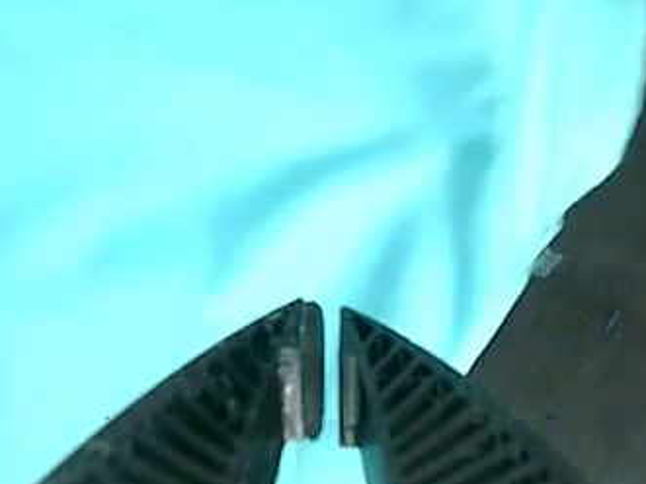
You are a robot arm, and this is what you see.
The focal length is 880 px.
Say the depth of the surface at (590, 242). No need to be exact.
About 21cm from the camera.
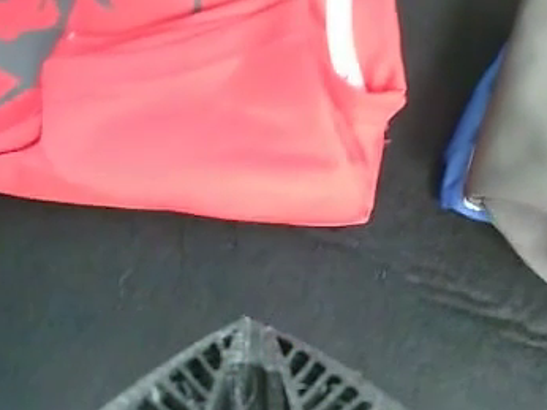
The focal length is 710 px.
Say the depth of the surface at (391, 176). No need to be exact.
About 33cm from the camera.
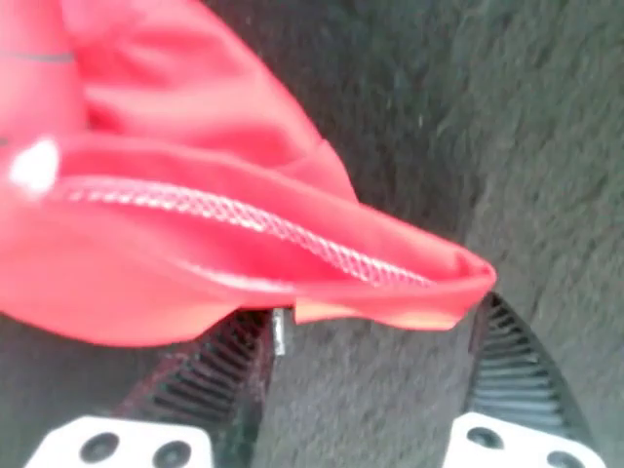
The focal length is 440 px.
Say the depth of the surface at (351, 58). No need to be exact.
About 13cm from the camera.
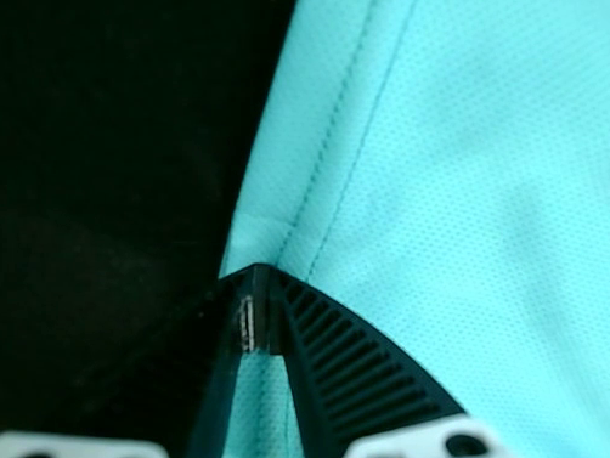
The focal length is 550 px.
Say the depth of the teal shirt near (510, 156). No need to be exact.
About 13cm from the camera.
